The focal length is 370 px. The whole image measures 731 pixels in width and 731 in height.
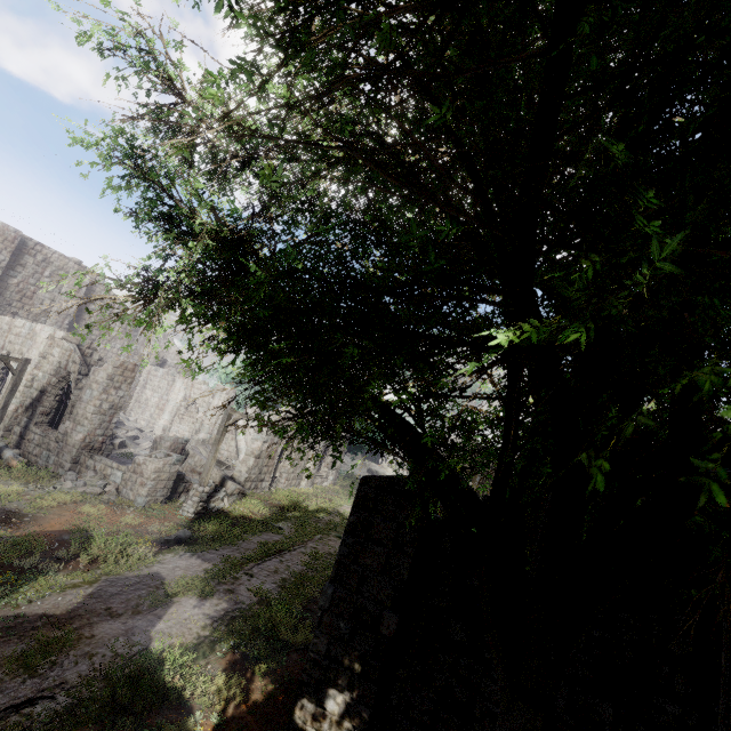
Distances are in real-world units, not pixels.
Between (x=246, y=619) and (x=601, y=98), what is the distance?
453 inches

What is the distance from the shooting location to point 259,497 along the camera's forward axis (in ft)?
70.6

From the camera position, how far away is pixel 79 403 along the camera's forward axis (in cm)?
1738

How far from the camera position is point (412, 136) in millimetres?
1620

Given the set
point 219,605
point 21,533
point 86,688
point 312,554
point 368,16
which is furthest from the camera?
point 312,554

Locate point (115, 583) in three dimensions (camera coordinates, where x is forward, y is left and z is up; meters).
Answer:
(9.09, 6.21, -5.41)

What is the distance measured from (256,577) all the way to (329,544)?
5.63 metres

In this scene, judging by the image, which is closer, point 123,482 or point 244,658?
point 244,658

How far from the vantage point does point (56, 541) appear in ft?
34.4

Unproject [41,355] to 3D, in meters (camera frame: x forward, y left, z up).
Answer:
(19.23, 17.04, 0.51)

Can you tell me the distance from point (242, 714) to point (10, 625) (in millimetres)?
4785

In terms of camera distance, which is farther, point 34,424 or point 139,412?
point 139,412

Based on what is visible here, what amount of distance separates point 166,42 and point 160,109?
36.6 inches

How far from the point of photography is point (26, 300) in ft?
86.8

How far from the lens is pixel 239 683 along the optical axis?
23.9 ft

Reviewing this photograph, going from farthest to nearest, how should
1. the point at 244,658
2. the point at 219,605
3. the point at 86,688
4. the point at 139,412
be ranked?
the point at 139,412 → the point at 219,605 → the point at 244,658 → the point at 86,688

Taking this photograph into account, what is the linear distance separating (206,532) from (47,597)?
5.92 meters

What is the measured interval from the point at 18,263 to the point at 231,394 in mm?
17310

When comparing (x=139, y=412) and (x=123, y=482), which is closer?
(x=123, y=482)

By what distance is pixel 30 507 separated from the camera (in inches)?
476

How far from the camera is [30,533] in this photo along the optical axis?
10.4m

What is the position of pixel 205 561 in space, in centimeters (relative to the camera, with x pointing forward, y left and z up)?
(1161, 510, -622)

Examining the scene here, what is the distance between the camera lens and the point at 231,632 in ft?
28.1
